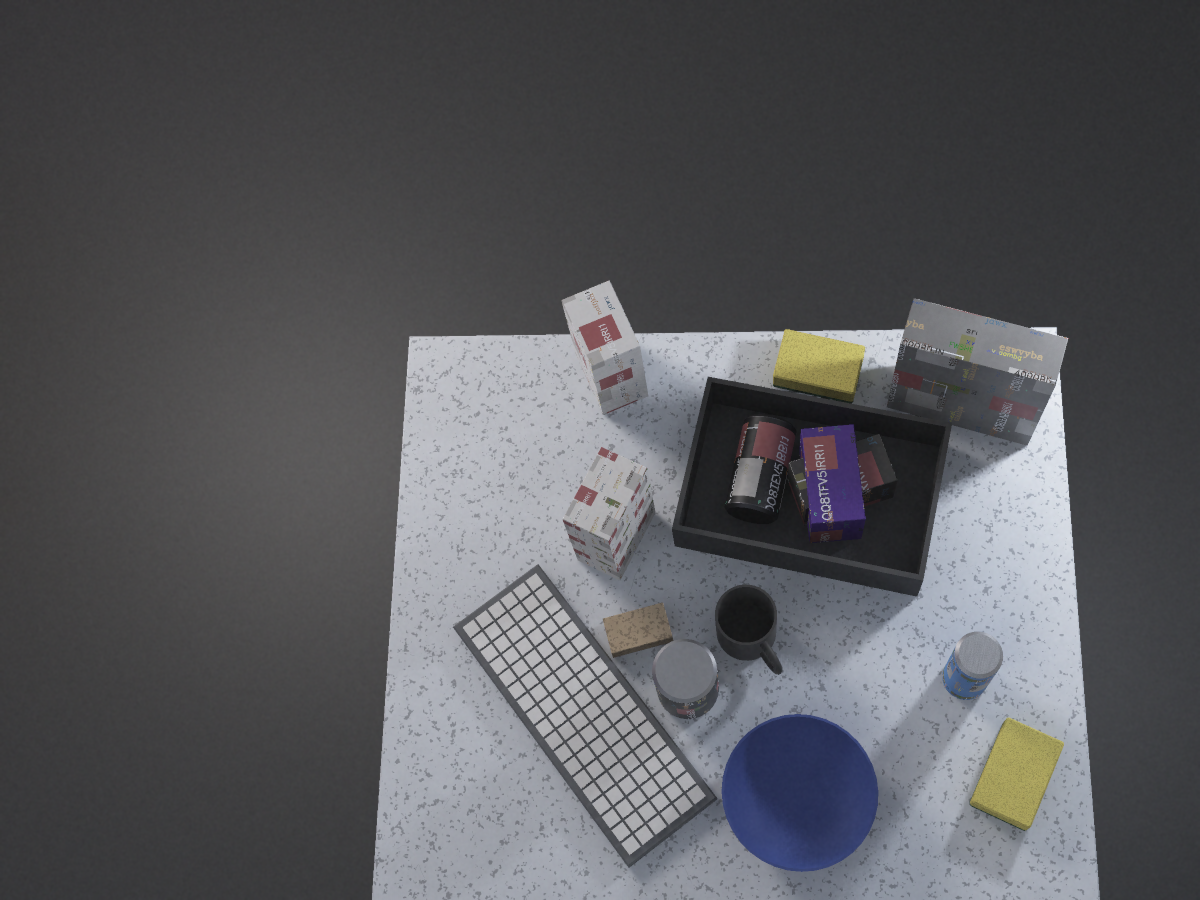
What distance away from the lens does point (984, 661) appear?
1.802 metres

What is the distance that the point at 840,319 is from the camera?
2995 mm

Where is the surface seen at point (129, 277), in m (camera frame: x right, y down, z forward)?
(-0.909, -0.333, 3.154)

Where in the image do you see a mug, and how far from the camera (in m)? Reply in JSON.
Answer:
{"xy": [748, 625], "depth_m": 1.971}

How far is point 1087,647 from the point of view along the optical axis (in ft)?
9.041

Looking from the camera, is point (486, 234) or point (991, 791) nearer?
point (991, 791)

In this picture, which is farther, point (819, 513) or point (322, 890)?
point (322, 890)

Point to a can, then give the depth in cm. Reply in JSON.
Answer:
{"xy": [686, 678], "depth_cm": 184.9}

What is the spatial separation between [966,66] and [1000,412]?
140.2 cm

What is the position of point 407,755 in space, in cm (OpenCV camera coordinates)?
(-23.1, 36.7, 195.9)

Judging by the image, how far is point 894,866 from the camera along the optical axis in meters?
1.867

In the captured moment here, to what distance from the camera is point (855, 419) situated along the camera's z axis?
6.584ft

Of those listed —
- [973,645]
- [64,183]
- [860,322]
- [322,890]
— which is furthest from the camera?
[64,183]

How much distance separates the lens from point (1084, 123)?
308.4cm

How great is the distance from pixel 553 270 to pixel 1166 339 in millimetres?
1123

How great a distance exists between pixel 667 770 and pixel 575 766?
0.108m

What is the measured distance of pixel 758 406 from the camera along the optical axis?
6.706 ft

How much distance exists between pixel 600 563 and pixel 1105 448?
126.9cm

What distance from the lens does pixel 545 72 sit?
3.226m
